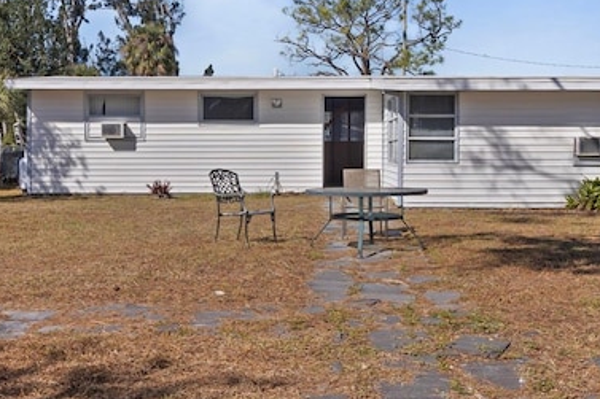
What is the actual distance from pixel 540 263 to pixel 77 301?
4.39 m

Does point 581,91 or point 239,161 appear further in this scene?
point 239,161

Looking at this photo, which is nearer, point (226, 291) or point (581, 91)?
point (226, 291)

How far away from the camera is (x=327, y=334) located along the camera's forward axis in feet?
15.3

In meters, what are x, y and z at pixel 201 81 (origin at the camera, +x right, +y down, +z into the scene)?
(-2.06, -2.46, 15.70)

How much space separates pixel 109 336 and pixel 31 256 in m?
3.60

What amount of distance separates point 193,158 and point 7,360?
486 inches

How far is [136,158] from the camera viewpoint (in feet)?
53.1

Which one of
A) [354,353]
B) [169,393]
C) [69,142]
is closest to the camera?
[169,393]

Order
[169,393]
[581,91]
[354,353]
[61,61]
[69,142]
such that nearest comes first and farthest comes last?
[169,393]
[354,353]
[581,91]
[69,142]
[61,61]

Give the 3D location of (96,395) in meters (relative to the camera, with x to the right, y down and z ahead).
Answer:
(-0.93, 0.90, 3.51)

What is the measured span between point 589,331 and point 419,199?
29.3 ft

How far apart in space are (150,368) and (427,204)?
33.4ft

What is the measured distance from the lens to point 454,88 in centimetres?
1326

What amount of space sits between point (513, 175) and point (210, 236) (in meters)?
6.80

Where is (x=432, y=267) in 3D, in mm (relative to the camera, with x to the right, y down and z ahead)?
(1253, 647, 7214)

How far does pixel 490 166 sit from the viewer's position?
13756mm

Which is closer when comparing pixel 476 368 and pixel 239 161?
pixel 476 368

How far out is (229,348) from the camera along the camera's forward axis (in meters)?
4.31

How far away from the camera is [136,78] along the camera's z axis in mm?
15717

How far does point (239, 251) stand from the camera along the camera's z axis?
26.2ft

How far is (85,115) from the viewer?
1599cm

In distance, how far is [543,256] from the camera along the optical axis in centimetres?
785
